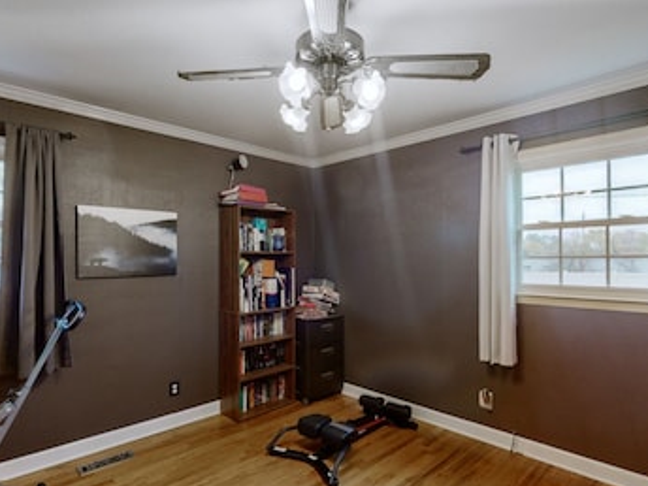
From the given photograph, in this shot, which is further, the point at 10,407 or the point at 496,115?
the point at 496,115

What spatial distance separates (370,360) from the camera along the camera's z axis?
12.3 feet

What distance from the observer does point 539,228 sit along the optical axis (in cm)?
282

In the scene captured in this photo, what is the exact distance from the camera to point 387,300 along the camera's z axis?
3.66 m

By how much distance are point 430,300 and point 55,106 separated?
312 centimetres

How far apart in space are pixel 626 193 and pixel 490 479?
194 cm

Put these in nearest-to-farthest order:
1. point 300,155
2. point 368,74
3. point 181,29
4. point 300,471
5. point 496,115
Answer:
point 368,74
point 181,29
point 300,471
point 496,115
point 300,155

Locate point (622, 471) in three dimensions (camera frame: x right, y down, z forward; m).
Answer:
(1.78, 1.37, 2.37)

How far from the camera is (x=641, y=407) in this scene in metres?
2.34

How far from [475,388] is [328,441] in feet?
4.04

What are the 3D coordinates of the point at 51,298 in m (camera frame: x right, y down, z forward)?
(-1.75, 0.36, 2.51)

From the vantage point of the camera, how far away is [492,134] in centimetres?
303

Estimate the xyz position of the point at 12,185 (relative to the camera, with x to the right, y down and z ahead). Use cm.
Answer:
(-192, -35, 243)

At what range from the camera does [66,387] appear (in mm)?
2648

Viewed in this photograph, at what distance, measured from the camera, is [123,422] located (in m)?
2.88

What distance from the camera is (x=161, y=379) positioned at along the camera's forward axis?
3.11 metres

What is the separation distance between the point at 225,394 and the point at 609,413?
110 inches

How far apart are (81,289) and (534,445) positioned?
3313 millimetres

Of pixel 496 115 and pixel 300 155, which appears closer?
pixel 496 115

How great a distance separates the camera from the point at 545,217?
281 cm

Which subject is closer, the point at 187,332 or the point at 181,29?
the point at 181,29

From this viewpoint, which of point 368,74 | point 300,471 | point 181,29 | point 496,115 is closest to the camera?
point 368,74

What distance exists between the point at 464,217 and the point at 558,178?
0.67 m
